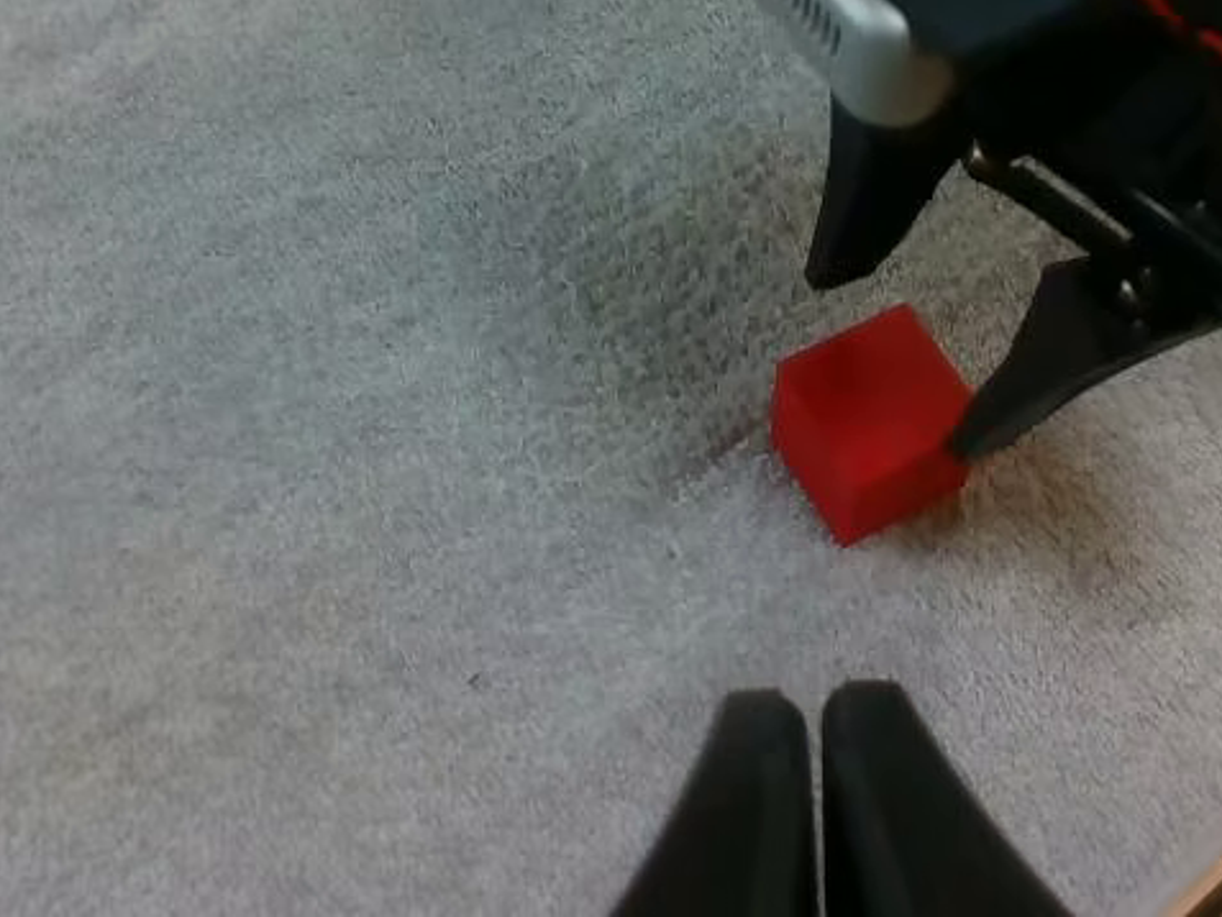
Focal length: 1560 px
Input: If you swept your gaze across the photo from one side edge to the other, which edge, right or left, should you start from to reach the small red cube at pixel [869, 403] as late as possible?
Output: Left.
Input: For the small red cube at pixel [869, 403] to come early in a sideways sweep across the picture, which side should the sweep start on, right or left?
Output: Right.
